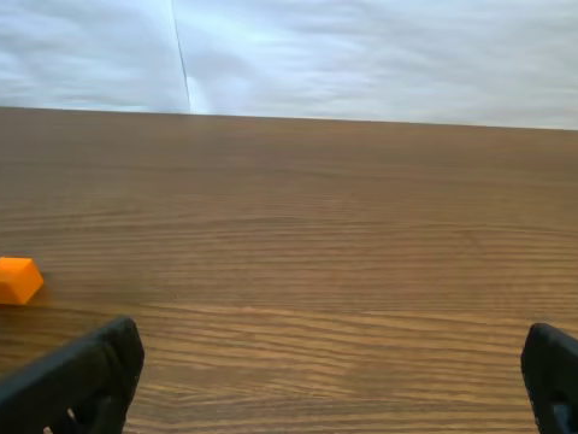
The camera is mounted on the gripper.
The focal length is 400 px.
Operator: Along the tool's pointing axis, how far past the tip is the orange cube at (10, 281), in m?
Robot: 0.165 metres
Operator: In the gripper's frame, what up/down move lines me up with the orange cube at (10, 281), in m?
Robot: 0.110 metres down
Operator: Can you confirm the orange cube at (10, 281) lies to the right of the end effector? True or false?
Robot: false
